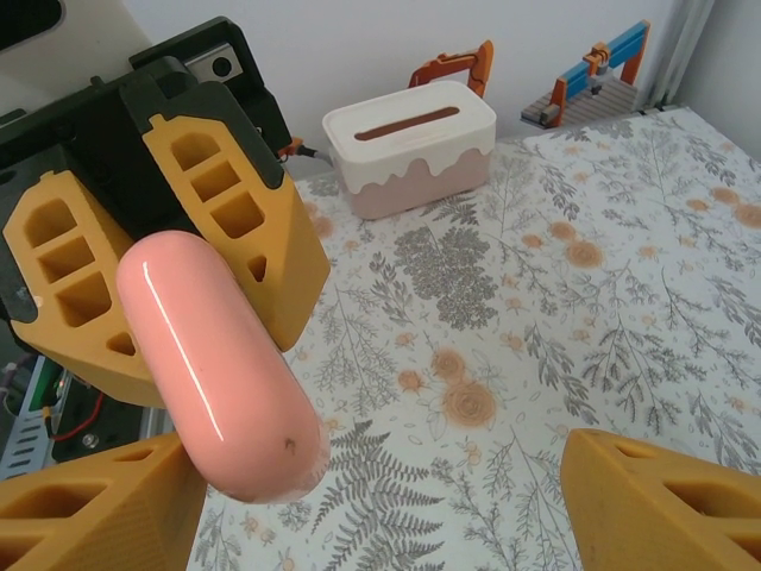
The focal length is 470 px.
From the look of it, the case is 3.1 inches from the camera.
To grasp the case, the gripper must open about 0.8 inches.
Taking its longest dimension, the case measures about 2.3 inches.
